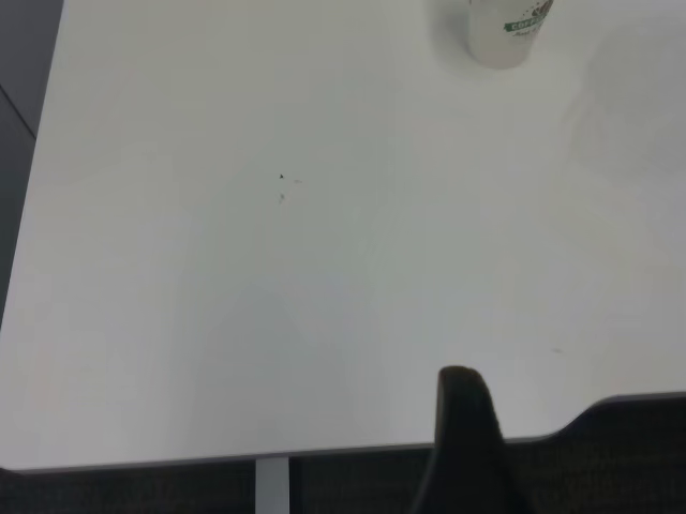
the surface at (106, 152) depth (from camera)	59.6 cm.
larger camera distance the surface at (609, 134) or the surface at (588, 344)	The surface at (609, 134).
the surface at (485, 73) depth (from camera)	62.5 cm.
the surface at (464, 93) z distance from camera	61.5 cm.
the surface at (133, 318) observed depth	52.1 cm.
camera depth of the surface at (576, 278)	52.4 cm.
